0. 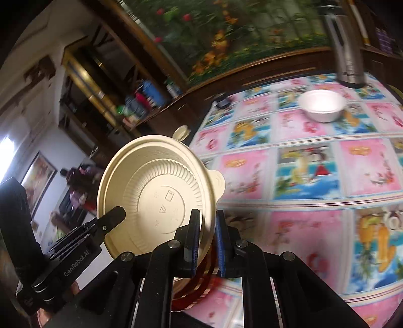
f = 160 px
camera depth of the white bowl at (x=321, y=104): 29.3 centimetres.
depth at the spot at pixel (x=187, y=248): 7.6 centimetres.
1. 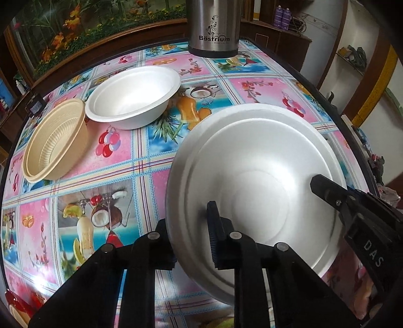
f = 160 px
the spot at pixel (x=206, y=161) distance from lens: 12.2 centimetres.
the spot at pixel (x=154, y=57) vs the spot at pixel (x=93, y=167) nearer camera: The spot at pixel (x=93, y=167).
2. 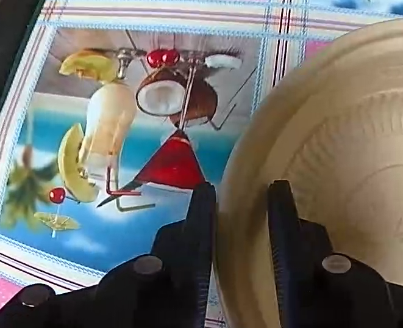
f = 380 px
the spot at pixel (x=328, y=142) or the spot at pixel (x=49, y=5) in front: The spot at pixel (x=328, y=142).
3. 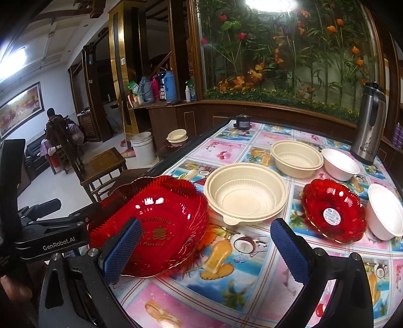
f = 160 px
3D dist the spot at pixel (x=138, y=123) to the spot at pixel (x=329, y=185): 222.0 centimetres.
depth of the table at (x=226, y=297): 14.8 centimetres.
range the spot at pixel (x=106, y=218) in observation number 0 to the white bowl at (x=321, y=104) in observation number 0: 50.1 centimetres.
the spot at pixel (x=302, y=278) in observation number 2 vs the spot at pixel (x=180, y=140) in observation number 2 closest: The spot at pixel (x=302, y=278) in observation number 2.
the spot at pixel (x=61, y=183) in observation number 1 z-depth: 16.0 centimetres.
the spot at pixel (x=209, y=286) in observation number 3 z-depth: 16.3 centimetres.
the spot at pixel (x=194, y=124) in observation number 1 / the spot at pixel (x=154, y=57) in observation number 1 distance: 26.3 centimetres.
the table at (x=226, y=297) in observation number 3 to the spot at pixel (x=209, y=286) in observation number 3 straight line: 2.9 centimetres.
